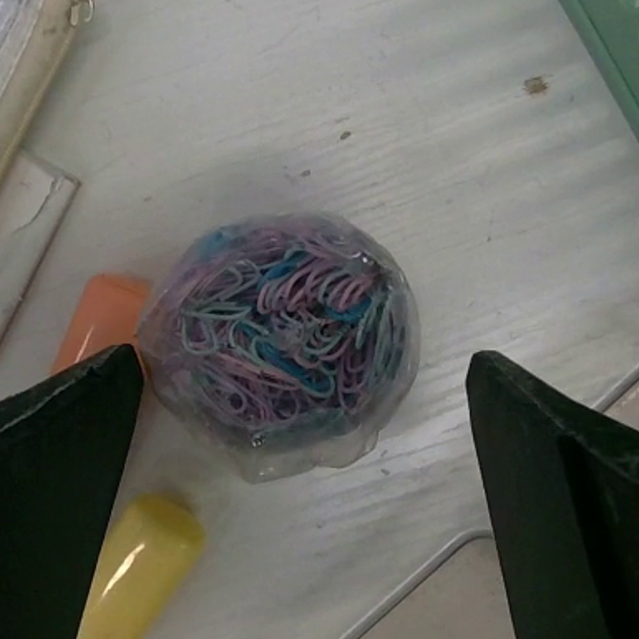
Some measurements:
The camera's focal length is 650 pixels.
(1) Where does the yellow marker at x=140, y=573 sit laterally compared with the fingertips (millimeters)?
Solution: left 43 millimeters
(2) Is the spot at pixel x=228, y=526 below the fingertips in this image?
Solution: yes
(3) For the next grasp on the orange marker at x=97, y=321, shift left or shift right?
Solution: left
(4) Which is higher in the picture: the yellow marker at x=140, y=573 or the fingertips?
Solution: the fingertips
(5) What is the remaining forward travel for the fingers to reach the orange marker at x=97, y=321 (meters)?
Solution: 0.015 meters
